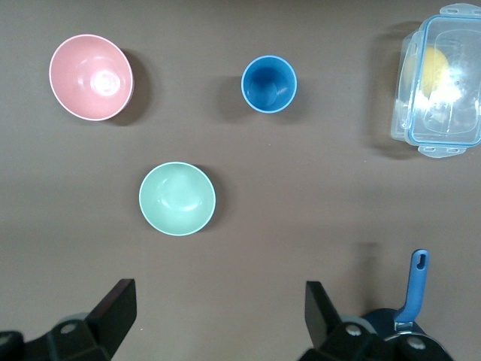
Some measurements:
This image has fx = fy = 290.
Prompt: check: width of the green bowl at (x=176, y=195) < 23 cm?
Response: yes

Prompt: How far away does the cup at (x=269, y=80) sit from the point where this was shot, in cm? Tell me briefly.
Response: From where the picture was taken, the cup at (x=269, y=80) is about 52.0 cm away.

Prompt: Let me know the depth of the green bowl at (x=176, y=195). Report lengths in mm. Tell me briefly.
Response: The distance between the lens and the green bowl at (x=176, y=195) is 564 mm.

